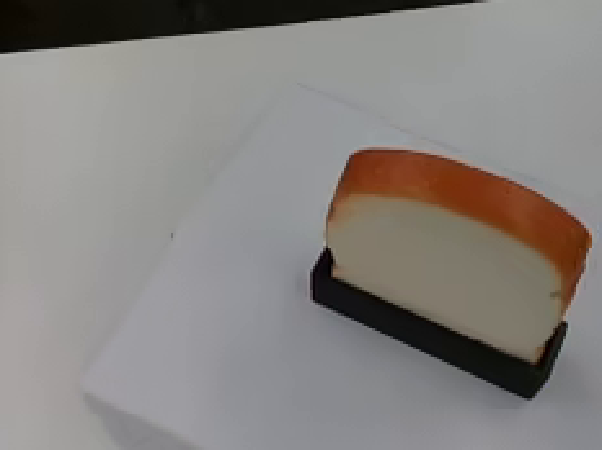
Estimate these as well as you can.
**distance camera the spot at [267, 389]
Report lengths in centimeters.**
37.9 centimeters.

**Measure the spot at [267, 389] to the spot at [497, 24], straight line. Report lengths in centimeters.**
38.8 centimeters.

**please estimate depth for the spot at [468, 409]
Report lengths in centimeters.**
37.1 centimeters.

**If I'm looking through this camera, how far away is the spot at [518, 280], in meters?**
0.310 meters.

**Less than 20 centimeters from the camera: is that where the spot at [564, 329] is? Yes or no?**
No.

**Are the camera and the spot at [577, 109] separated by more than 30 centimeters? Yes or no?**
Yes.

